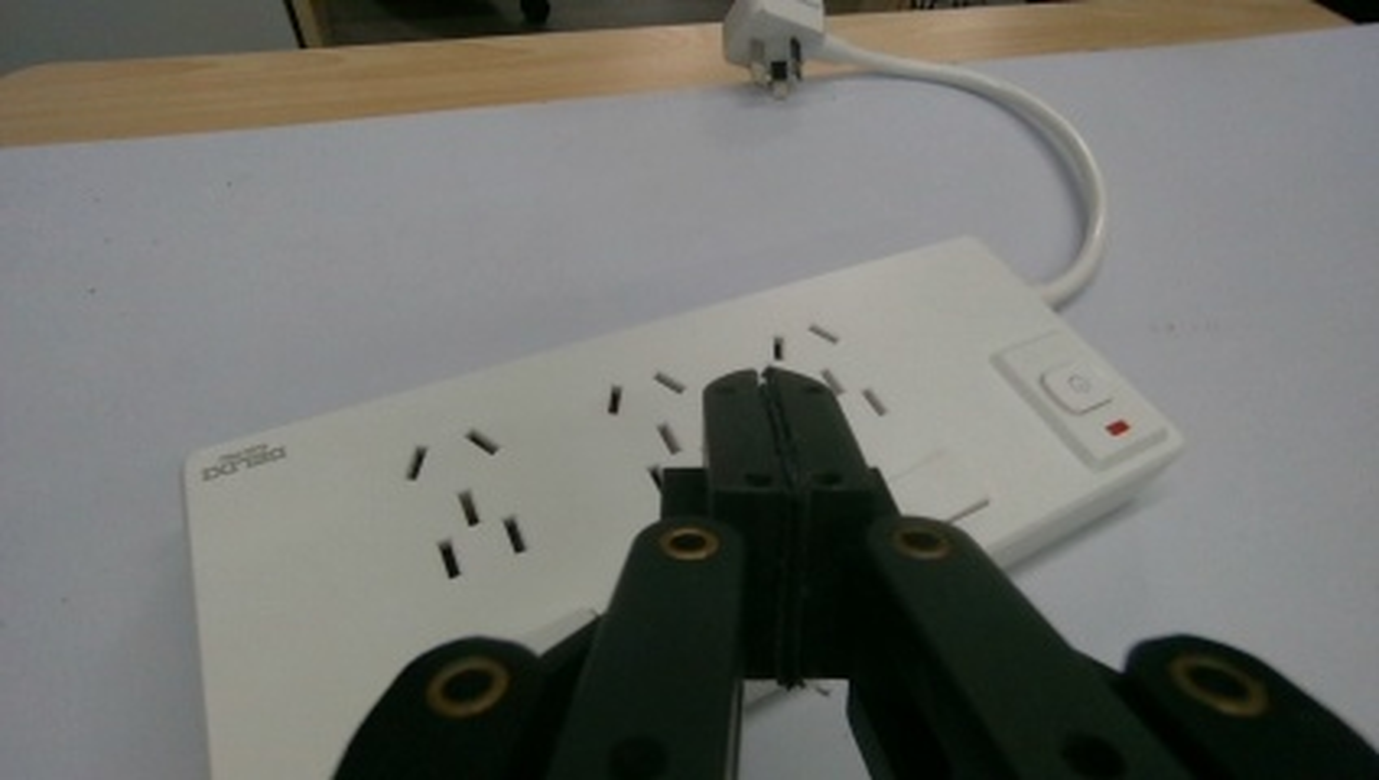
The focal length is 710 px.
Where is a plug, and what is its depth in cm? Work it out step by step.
Position in the image: (759, 47)
Edges: (723, 48), (817, 48)
Span in the image = 817 - 723 = 94 px
Physical span ~ 3.9 cm
Depth = focal length * physical span / span in the image = 710 * 3.9 / 94 = 29.5 cm
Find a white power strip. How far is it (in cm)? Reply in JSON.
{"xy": [417, 521], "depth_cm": 13.7}
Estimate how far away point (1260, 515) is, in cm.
19.4
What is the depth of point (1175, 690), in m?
0.057
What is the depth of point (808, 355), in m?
0.177
